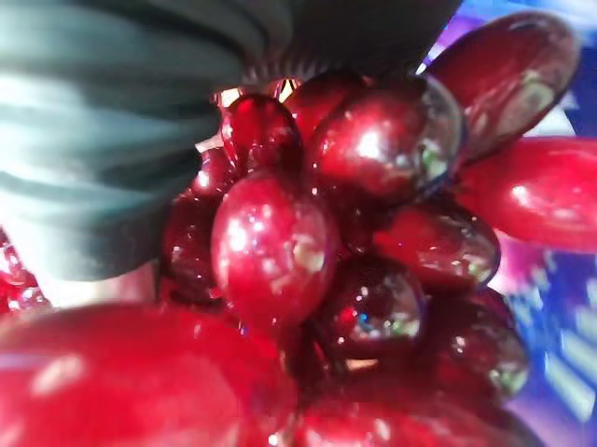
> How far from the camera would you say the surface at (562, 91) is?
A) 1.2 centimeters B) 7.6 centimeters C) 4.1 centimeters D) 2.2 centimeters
B
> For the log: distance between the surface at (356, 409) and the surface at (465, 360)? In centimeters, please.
2.9 centimeters
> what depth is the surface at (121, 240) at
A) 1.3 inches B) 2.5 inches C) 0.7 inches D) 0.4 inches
B
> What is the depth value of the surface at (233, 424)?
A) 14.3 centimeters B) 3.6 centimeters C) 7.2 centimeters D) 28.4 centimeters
C
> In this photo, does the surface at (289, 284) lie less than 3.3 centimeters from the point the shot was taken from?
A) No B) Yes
A
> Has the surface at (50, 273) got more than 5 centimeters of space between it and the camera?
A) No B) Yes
B
